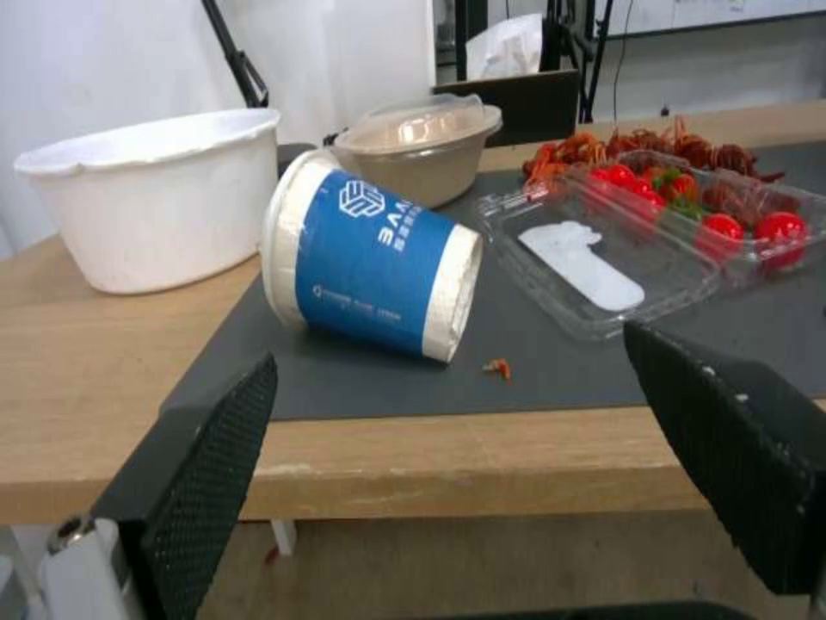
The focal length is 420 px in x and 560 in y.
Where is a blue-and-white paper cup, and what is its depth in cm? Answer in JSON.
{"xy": [362, 263], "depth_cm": 23.7}
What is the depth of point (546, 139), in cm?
68.0
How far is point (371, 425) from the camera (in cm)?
21.8
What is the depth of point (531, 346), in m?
0.25
